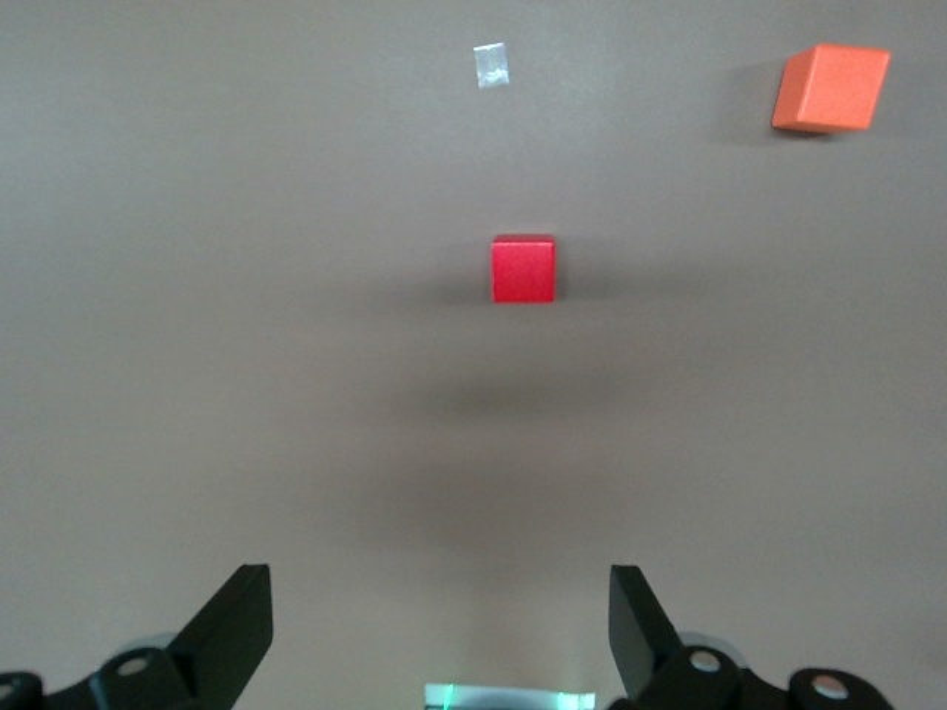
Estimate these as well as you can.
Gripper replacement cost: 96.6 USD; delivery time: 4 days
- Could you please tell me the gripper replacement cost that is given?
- The gripper replacement cost is 96.6 USD.
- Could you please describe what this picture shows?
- The picture shows a plain grey surface with two brightly coloured blocks and a small clear scrap on it, with a gripper's black fingers at the bottom edge.
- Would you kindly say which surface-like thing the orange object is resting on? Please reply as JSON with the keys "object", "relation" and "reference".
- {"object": "orange block", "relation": "on", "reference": "grey surface"}
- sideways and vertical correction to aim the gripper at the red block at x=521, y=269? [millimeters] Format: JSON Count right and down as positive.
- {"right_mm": 44, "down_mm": -109}
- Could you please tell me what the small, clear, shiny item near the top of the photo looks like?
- A piece of clear tape or plastic
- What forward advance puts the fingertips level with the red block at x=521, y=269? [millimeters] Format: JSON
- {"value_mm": 300}
